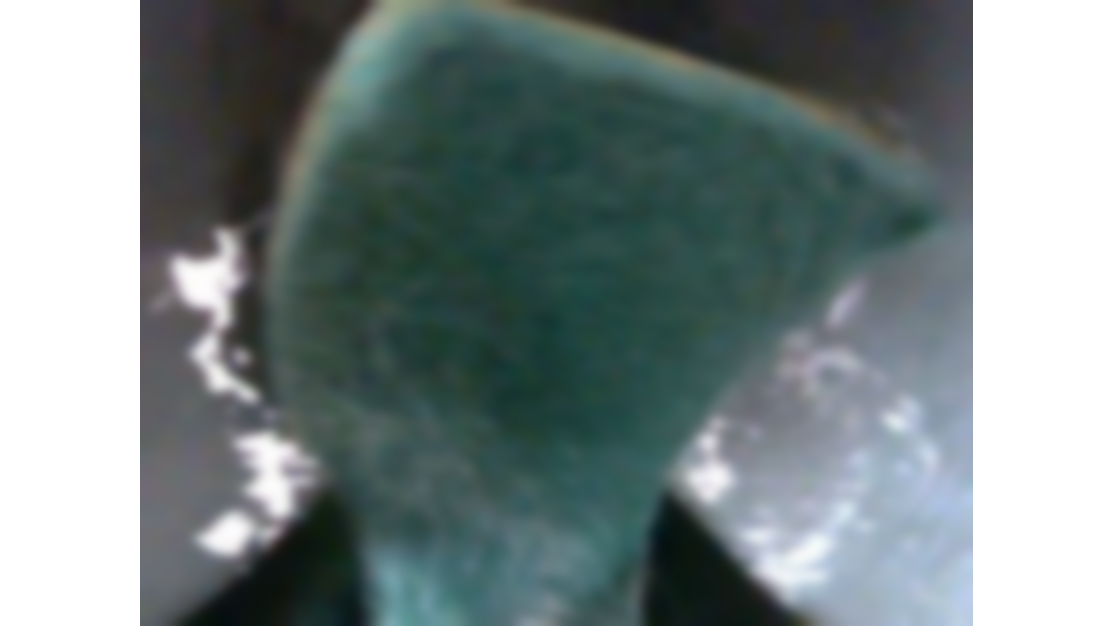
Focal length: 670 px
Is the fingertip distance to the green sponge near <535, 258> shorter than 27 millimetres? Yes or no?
no

